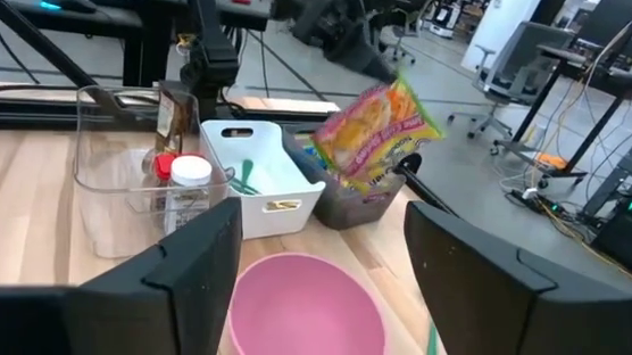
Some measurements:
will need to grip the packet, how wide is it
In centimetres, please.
10.4 cm
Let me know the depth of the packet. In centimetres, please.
Depth: 48.5 cm.
